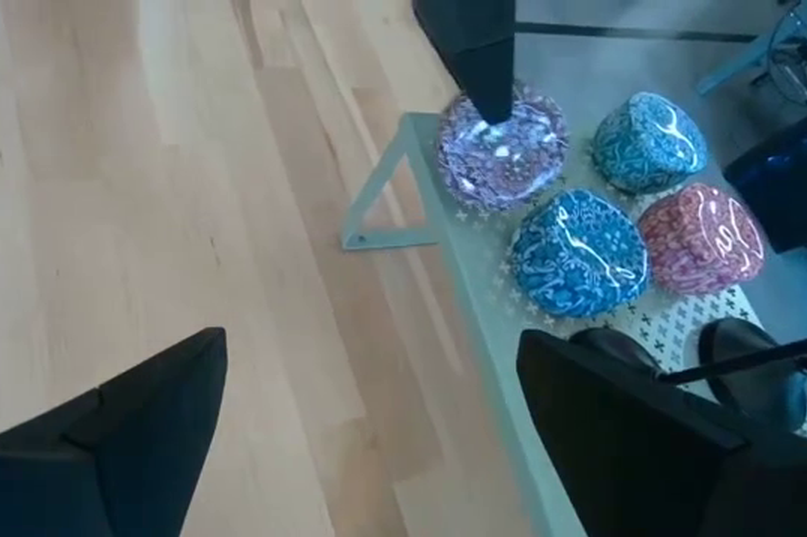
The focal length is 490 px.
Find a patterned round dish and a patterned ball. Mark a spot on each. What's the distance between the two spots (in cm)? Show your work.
Patterned round dish: at (500, 159), depth ≈ 24.4 cm
Patterned ball: at (579, 254), depth ≈ 22.8 cm
Difference in the image plane ≈ 5.8 cm
Depth difference = 24.4 - 22.8 = 1.6 cm
Distance = √(difference in the image plane² + depth difference²) = √(5.8² + 1.6²) = 6.0 cm
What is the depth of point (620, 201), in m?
0.321
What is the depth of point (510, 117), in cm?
24.0
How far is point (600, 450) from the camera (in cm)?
7.9
